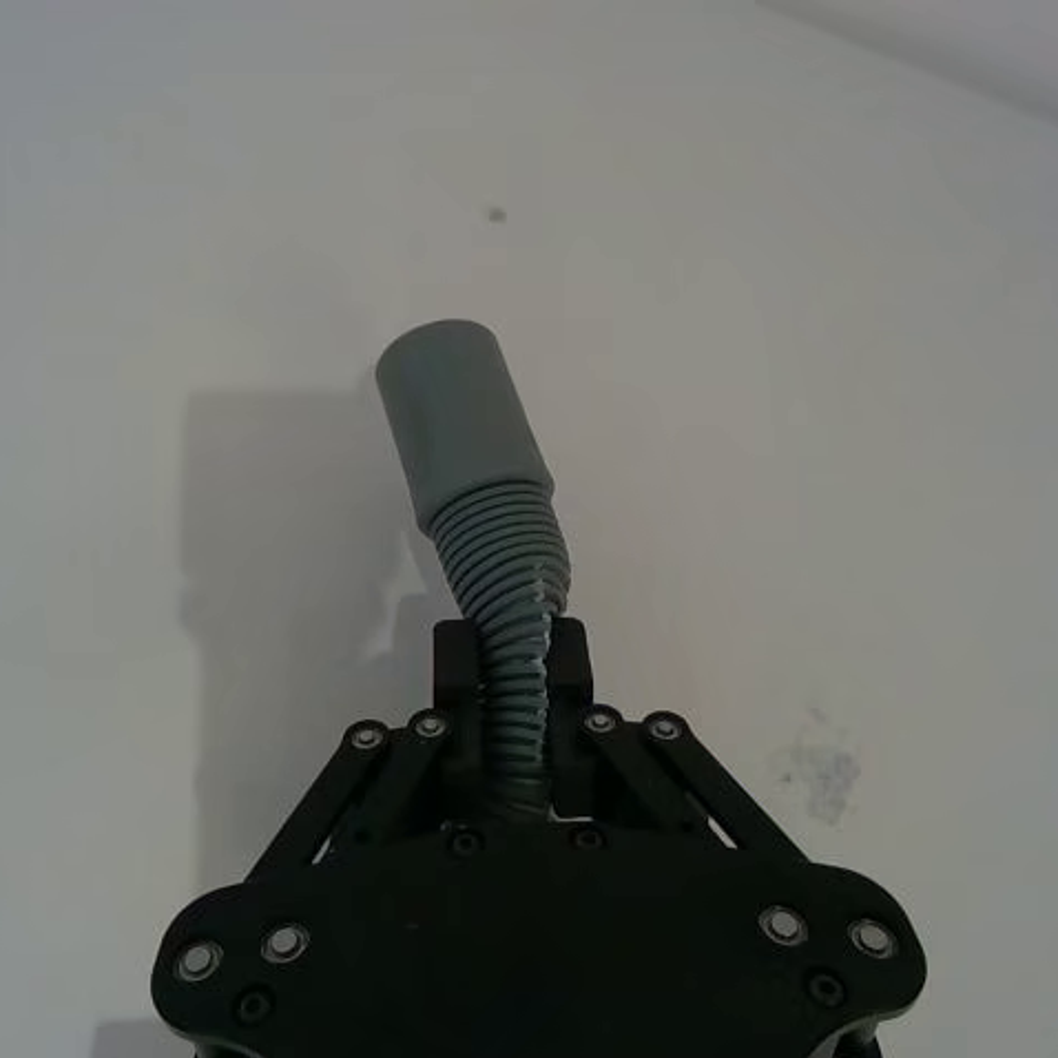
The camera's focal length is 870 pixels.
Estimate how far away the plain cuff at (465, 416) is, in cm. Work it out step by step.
True size ≈ 2.8 cm
Opposite edges: (395, 442), (518, 397)
Apparent size = √((518 − 395)² + (442 − 397)²) = 131 px
Distance = focal length × true size / apparent size = 870 × 2.8 / 131 = 18.6 cm
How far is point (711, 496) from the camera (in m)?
0.238
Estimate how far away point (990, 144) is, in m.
0.321
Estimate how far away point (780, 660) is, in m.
0.217
